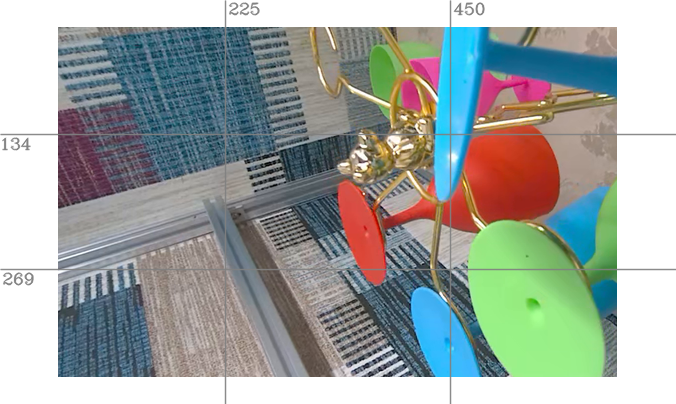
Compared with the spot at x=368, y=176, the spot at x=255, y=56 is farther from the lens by 63.6 cm.
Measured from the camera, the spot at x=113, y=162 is 85.4 cm away.
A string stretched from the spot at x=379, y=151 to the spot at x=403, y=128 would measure 1.8 cm.
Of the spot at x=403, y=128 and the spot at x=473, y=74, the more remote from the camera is the spot at x=403, y=128.
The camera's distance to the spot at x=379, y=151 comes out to 22.6 cm.
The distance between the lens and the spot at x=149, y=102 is 83.5 cm.
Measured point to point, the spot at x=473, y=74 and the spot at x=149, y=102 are 81.4 cm apart.
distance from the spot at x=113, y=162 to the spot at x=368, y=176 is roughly 71.7 cm
